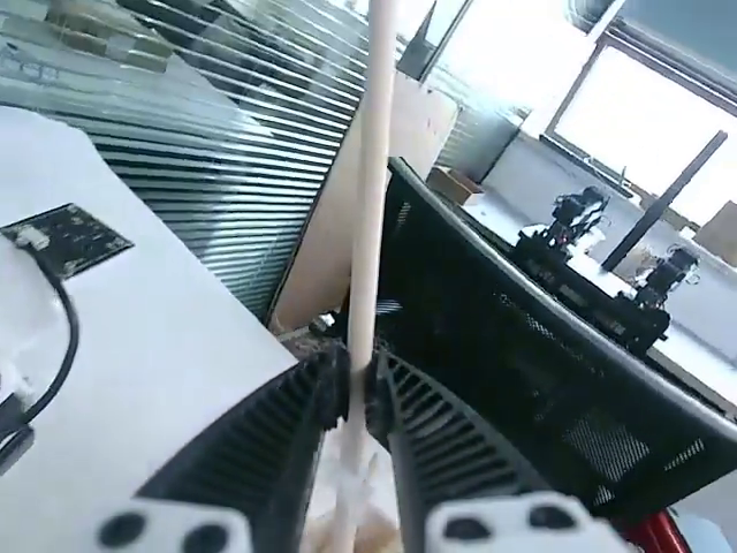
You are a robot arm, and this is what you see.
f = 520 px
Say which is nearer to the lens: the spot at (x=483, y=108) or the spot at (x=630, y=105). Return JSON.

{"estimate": "spot at (x=483, y=108)"}

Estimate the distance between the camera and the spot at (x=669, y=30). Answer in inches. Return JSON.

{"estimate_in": 71.5}

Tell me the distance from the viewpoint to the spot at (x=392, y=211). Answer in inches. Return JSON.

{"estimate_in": 24.5}

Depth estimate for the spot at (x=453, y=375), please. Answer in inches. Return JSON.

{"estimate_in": 25.3}

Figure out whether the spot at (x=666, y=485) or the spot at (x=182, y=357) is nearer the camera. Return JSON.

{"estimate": "spot at (x=182, y=357)"}

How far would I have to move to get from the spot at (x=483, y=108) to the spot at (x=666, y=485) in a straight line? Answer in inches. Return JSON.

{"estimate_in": 55.2}

